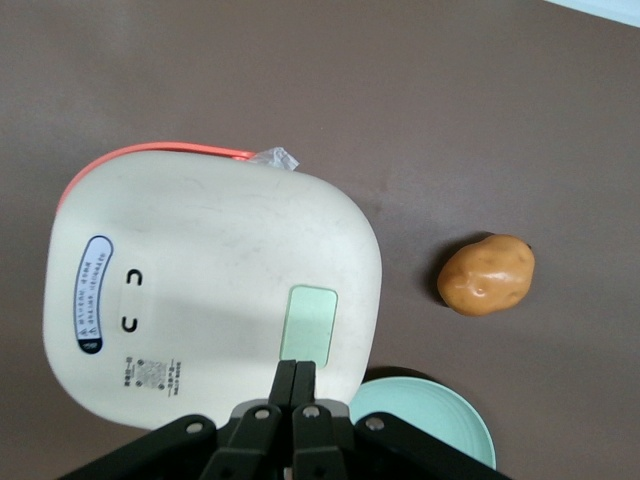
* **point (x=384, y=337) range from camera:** 15.6 inches
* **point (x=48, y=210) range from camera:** 14.9 inches
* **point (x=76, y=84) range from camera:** 14.6 inches
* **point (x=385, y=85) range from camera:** 14.8 inches
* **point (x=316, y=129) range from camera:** 14.9 inches
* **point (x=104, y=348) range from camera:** 8.0 inches
